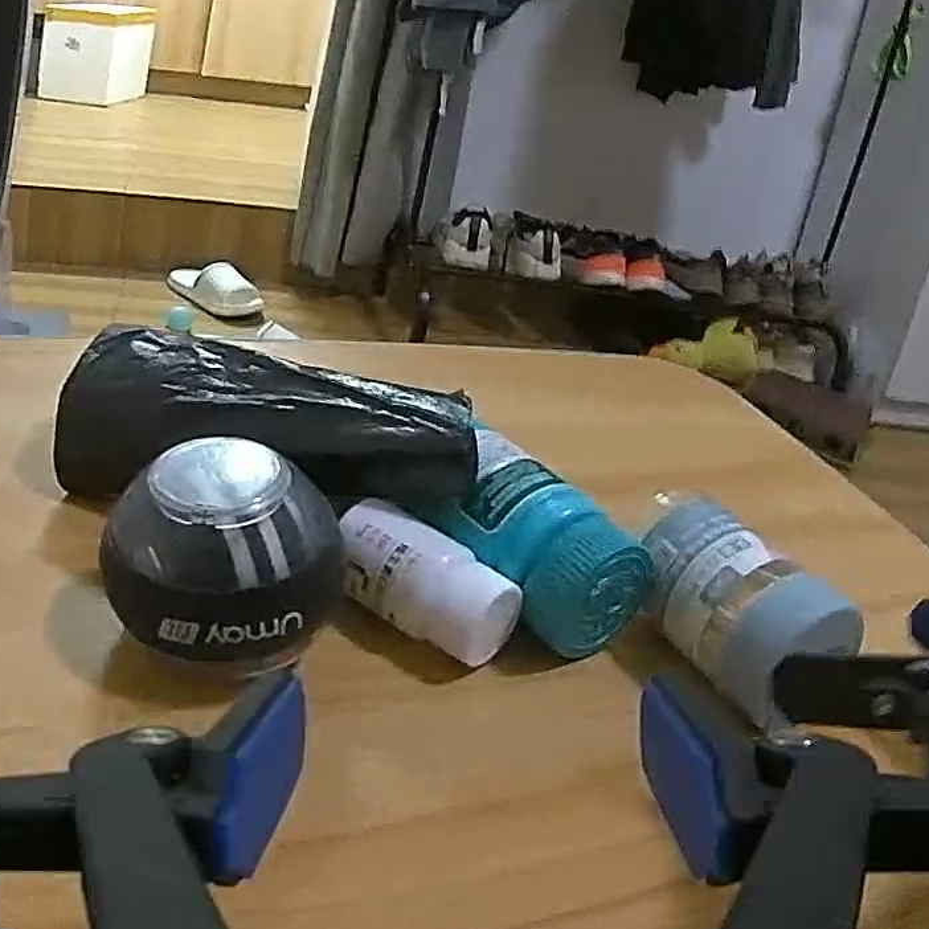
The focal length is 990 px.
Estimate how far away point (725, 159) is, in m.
2.226
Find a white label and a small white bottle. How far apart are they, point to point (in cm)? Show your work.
White label: at (735, 555), depth ≈ 30.7 cm
Small white bottle: at (410, 573), depth ≈ 29.6 cm
Offset across the image ≈ 10.2 cm
Depth offset = 30.7 - 29.6 = 1.1 cm
Straight-line distance = √(offset across the image² + depth offset²) = √(10.2² + 1.1²) = 10.3 cm
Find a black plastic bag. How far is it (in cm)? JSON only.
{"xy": [139, 393], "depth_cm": 33.6}
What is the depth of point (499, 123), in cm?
206.3
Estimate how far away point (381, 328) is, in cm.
201.4
